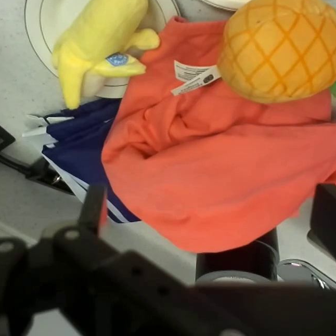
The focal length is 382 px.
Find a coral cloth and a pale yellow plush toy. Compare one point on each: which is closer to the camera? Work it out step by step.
Coral cloth: at (229, 190), depth: about 39.1 cm
Pale yellow plush toy: at (105, 29), depth: about 32.8 cm
Compare the depths: 32.8 < 39.1
Closer to the camera: pale yellow plush toy
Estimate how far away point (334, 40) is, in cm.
25.9
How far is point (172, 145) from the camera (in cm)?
40.5
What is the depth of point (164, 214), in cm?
41.8
